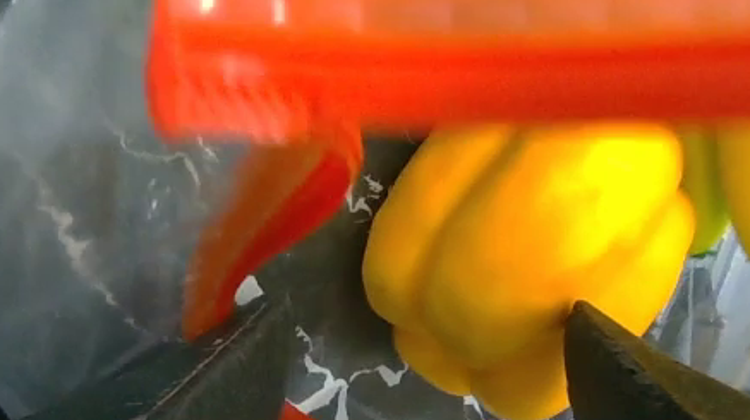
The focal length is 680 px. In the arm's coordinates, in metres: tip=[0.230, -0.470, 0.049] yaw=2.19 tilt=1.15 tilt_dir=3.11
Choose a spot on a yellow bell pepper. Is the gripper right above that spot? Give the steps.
Yellow bell pepper: pixel (505, 225)
Spot straight below the gripper: (422, 316)
Offset right in the picture: about 0.007 m
Offset up in the picture: about 0.020 m
Picture right, in the arm's axes = (cos(yaw), sin(yaw)) = (cos(2.19), sin(2.19)) = (-0.580, 0.814)
Picture up, in the arm's axes = (-sin(yaw), cos(yaw)) = (-0.814, -0.580)
Move = offset right * picture right + offset up * picture up = 0.007 * (-0.580, 0.814) + 0.020 * (-0.814, -0.580) = (-0.020, -0.006) m
Goal = tip + move = (0.230, -0.470) + (-0.020, -0.006) = (0.210, -0.476) m
Length of the move = sqrt((-0.020)^2 + (-0.006)^2) = 0.021 m
Lined up (within 0.02 m)? 0.021 >= 0.02, so no
